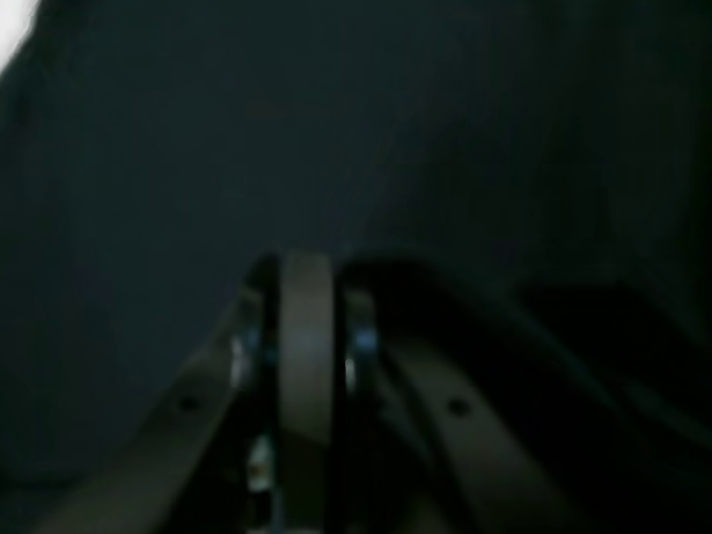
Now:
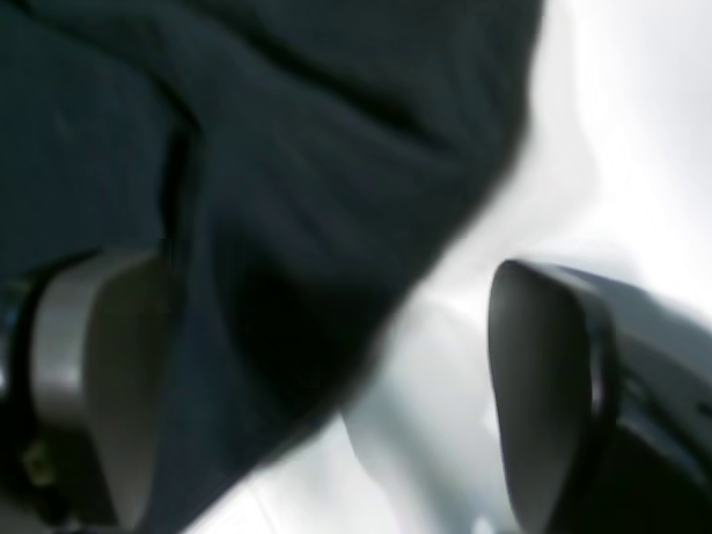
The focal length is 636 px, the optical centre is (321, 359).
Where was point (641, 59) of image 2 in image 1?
out of view
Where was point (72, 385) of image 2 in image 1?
moved
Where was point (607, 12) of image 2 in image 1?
out of view
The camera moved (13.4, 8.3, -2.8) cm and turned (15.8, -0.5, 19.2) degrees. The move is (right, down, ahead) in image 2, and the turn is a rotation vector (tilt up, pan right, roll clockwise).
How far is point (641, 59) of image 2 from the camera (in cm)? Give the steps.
Match in image 1: out of view, so can't triangulate
Estimated depth ≈ 9.2 cm
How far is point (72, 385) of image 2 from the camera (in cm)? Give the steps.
Match in image 1: it moved, so can't triangulate
Estimated depth ≈ 7.8 cm
